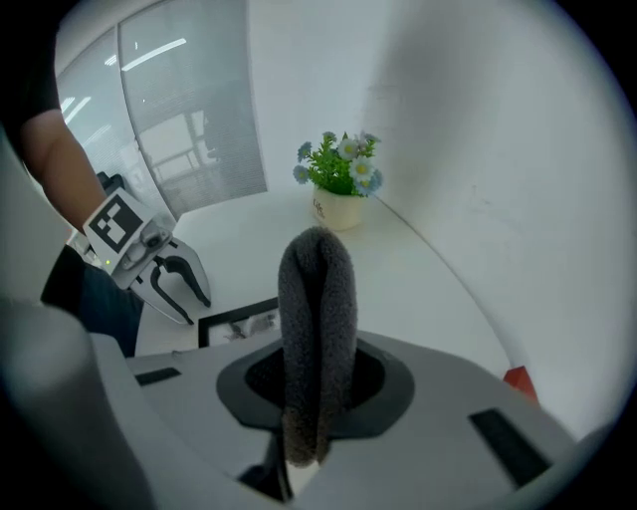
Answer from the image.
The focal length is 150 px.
What distance separates point (393,260) from point (222,172), in centimeters?

170.0 cm

How far off is point (393,242) from whoever took this picture, in centimeters?

29.1 cm

What depth does the camera see point (235,270) at, in centimeters?

24.6 cm

Checking: how far is point (422,210) from my camera right now, in centimeters?

28.8 cm

